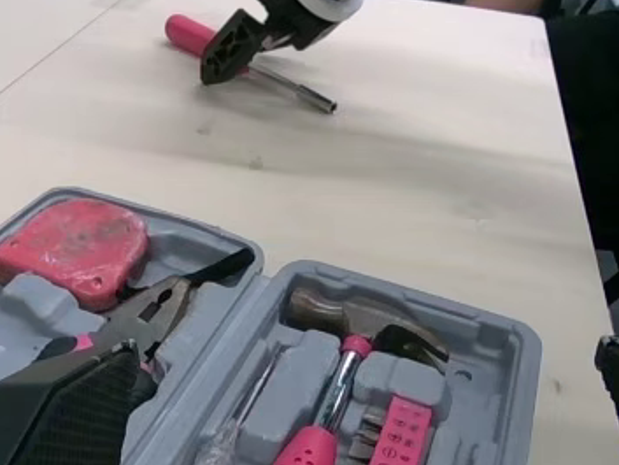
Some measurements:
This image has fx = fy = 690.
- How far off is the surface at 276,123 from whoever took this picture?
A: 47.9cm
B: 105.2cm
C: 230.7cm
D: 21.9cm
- A: 47.9cm
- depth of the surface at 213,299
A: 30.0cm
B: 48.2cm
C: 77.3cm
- A: 30.0cm
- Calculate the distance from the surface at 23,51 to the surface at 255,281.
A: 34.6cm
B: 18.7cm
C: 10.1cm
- A: 34.6cm
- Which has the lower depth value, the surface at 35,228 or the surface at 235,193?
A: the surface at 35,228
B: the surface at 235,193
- A: the surface at 35,228
